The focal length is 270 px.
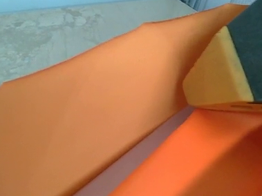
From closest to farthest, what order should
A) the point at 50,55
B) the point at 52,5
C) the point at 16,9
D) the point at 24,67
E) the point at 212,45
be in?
the point at 212,45
the point at 24,67
the point at 50,55
the point at 16,9
the point at 52,5

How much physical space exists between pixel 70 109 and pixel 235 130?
0.08 meters

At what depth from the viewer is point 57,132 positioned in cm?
9.4

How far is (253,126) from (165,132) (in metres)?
0.04

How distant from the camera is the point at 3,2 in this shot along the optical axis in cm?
55.6

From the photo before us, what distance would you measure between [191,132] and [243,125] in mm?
27

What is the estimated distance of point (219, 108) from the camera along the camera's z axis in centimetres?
12.4

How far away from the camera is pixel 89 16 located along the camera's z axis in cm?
56.8

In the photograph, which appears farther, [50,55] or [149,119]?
[50,55]

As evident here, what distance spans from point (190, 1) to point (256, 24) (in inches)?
29.83

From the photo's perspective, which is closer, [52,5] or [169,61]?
[169,61]

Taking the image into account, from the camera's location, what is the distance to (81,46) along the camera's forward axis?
0.47 metres

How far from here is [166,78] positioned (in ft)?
0.43

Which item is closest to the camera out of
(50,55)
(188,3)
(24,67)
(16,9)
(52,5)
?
(24,67)

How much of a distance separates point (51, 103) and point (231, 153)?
78 millimetres

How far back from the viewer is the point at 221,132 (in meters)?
0.12

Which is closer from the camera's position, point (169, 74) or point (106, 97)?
point (106, 97)

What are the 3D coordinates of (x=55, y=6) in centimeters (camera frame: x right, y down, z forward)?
(-18.0, -21.7, 63.3)

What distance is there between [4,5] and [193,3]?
52.4 cm

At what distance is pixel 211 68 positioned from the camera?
121 mm

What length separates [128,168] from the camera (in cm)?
10.1

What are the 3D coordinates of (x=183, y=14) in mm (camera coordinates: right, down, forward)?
(132, -211, 683)

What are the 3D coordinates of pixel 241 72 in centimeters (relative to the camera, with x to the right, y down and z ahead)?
(4.5, -1.0, 11.0)
